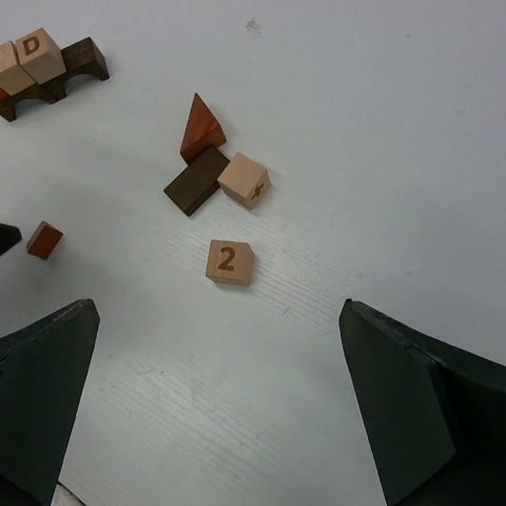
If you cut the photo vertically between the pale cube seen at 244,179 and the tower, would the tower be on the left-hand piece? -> Yes.
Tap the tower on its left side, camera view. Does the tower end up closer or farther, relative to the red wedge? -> Closer.
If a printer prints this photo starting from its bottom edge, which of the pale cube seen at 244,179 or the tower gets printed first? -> The pale cube.
